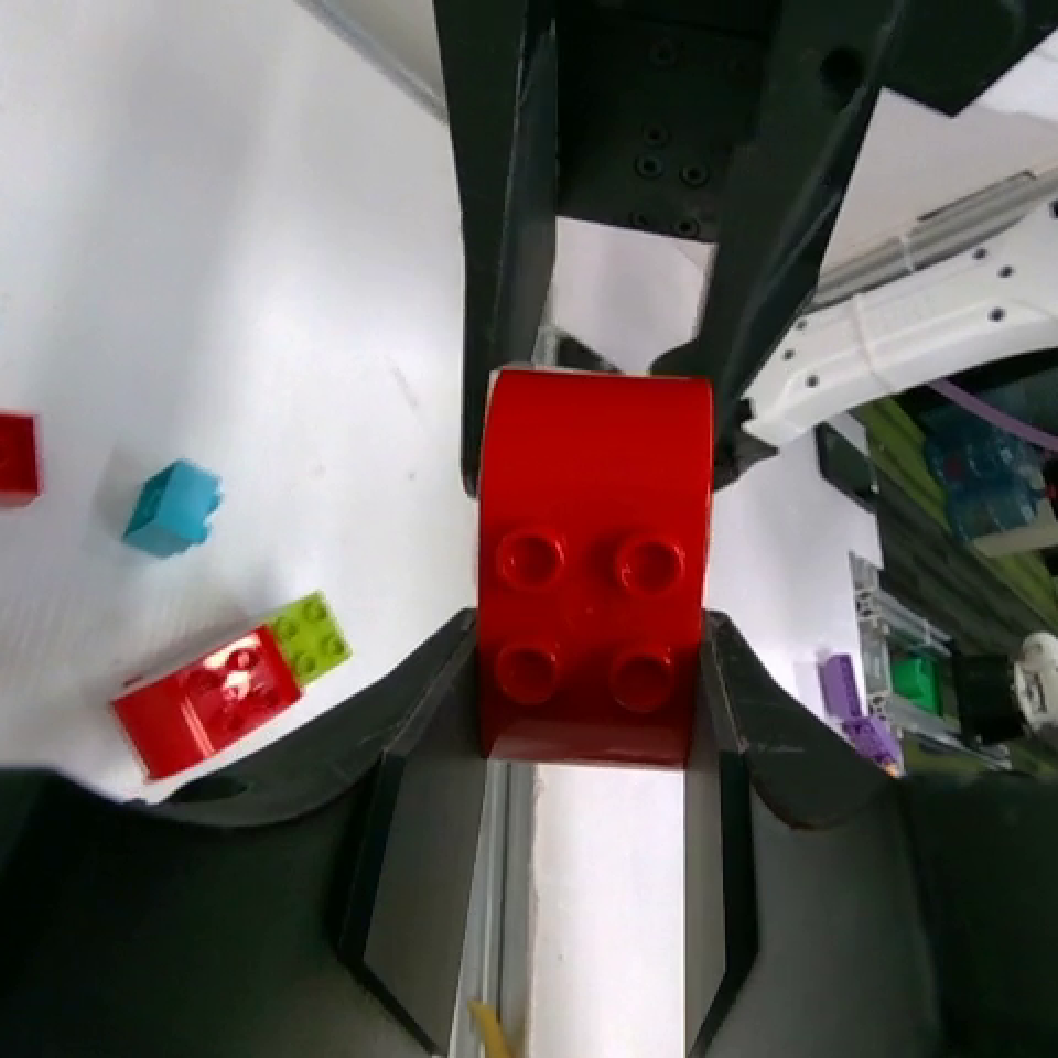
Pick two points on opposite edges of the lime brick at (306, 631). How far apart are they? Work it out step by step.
True size ≈ 3.1 cm
Edge pixels: (292, 605), (327, 671)
Size in the image = √((327 − 292)² + (671 − 605)²) = 75 px
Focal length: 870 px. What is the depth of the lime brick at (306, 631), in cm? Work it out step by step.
Depth = focal length × true size ÷ size in the image = 870 × 3.1 ÷ 75 = 36.0 cm
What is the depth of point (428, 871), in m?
0.10
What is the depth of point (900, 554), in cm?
358.4
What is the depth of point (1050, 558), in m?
5.50
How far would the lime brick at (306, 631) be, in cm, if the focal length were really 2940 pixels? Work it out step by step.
Depth = focal length × true size ÷ size in the image = 2940 × 3.1 ÷ 75 = 121.5 cm
